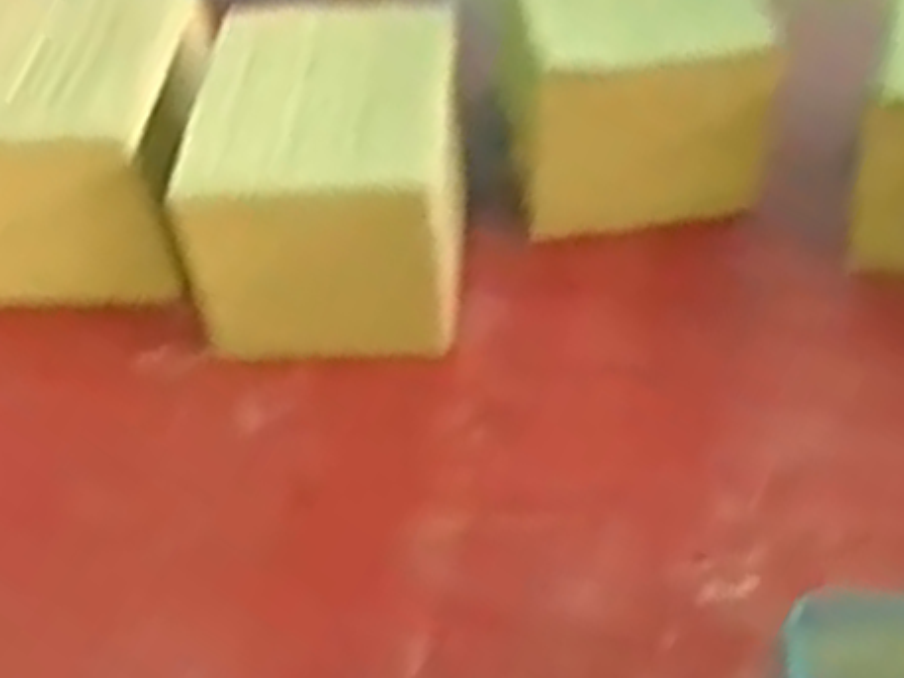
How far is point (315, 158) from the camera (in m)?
0.703
